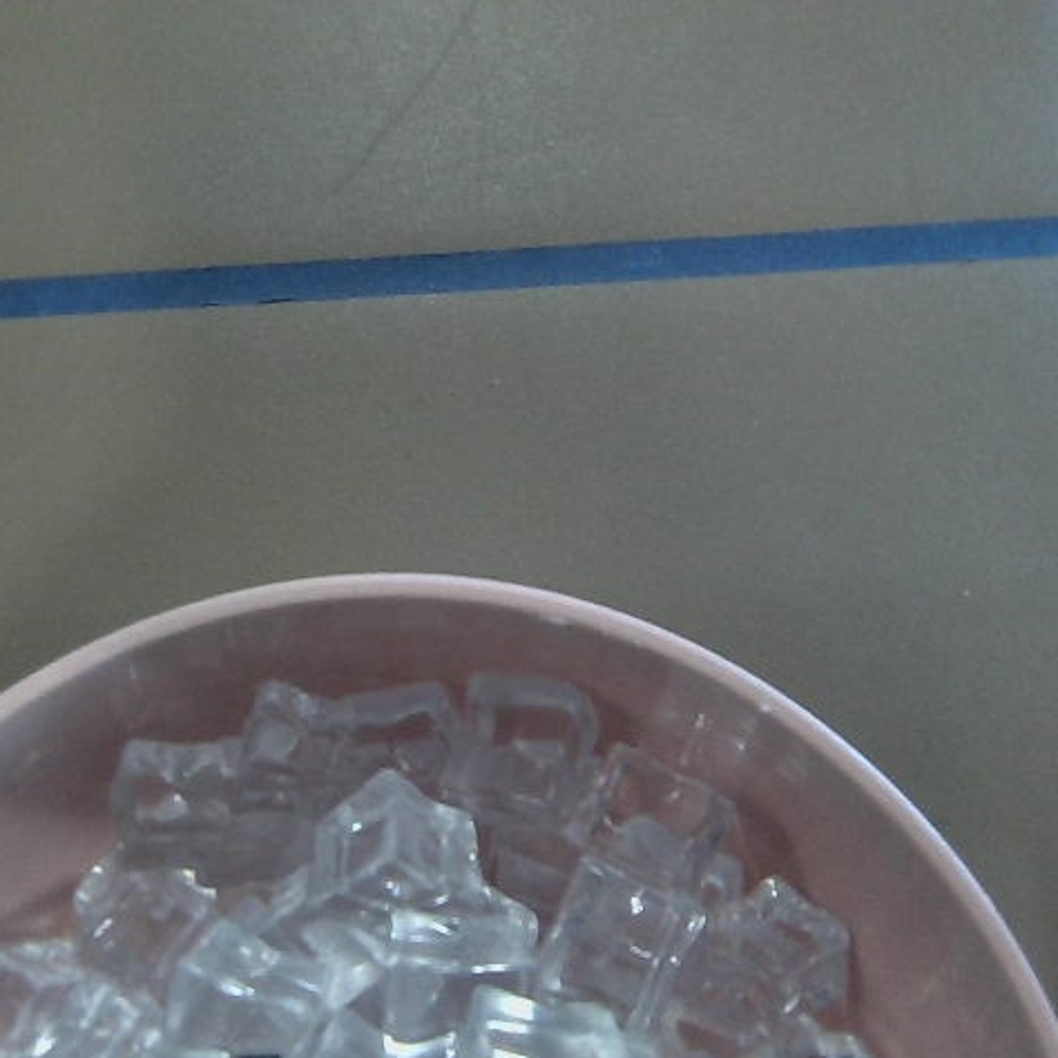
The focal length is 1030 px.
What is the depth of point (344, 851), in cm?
18.7
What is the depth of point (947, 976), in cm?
15.9
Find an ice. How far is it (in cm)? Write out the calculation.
Pixel: (621, 931)
Endpoints: (557, 919), (672, 968)
Size in the image = √((672 − 557)² + (968 − 919)²) = 125 px
True size ≈ 2.2 cm
Distance from the camera = focal length × true size / size in the image = 1030 × 2.2 / 125 = 18.1 cm
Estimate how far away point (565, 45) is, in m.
0.263
